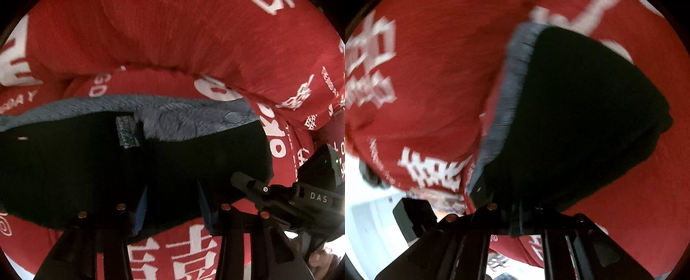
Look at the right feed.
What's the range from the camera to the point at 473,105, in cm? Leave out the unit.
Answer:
29.3
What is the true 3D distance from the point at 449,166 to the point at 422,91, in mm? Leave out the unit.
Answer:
328
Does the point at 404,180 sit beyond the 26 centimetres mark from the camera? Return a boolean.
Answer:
True
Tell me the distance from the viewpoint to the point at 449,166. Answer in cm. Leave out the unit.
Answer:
45.4
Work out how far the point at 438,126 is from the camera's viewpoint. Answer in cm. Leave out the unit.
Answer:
28.9
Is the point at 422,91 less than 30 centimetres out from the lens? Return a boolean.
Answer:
True
